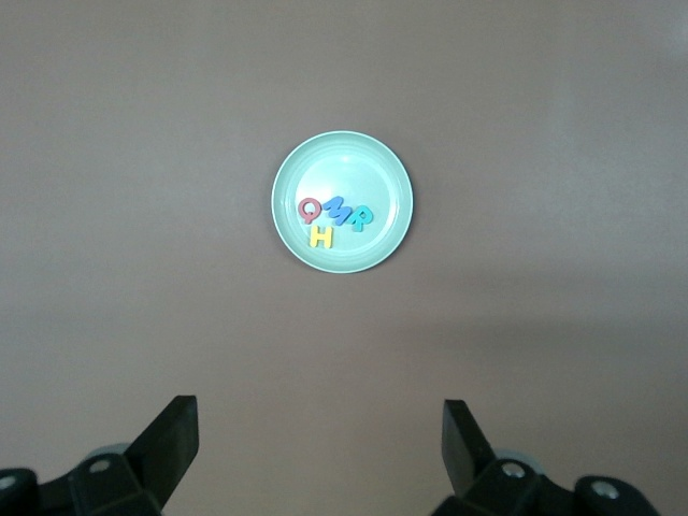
[request] Give me the range from the camera to point (576, 399). Answer in inches.
[reply] 24.6 inches
[request] Give me the range from the camera to point (12, 387). Answer in inches.
[reply] 26.0 inches
[request] Give me the range from the camera to the mint green plate located at (355, 167). Answer in inches.
[reply] 23.6 inches
[request] Give me the range from the camera to point (635, 297). Answer in inches.
[reply] 23.9 inches
[request] Give me the range from the camera to point (247, 188). Answer in inches.
[reply] 24.3 inches
